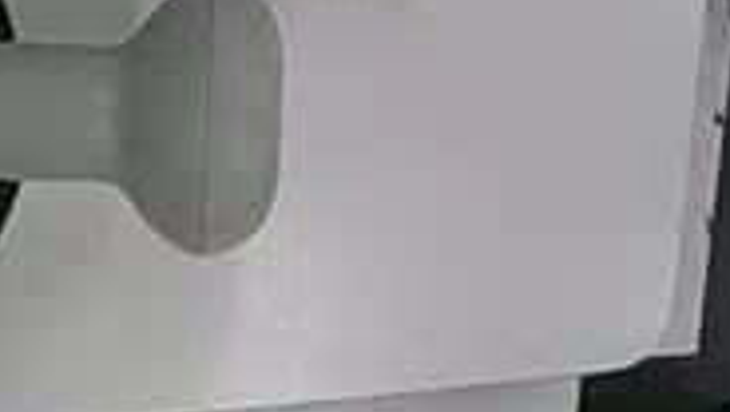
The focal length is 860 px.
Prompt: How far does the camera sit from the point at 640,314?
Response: It's 46.5 centimetres away.

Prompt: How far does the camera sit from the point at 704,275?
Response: It's 194.9 centimetres away.

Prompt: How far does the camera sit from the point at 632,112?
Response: It's 43.9 centimetres away.

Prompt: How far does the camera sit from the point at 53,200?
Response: It's 26.0 centimetres away.

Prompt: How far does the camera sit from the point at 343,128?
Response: It's 32.8 centimetres away.

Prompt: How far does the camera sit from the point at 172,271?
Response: It's 29.0 centimetres away.

